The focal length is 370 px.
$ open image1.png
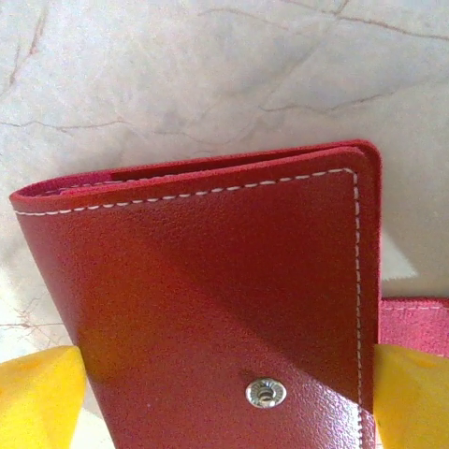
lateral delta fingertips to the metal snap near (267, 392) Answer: Should be 1.0 cm to the right.
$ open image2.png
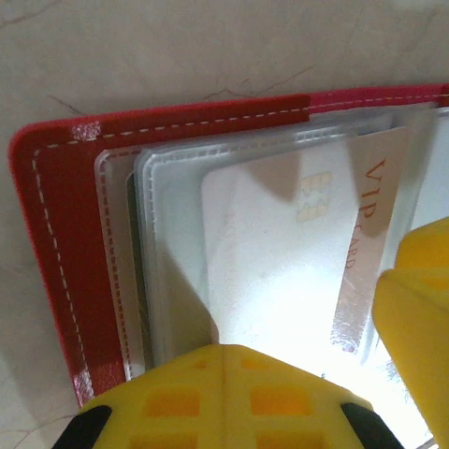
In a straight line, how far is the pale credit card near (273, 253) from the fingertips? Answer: Roughly 3.3 cm.
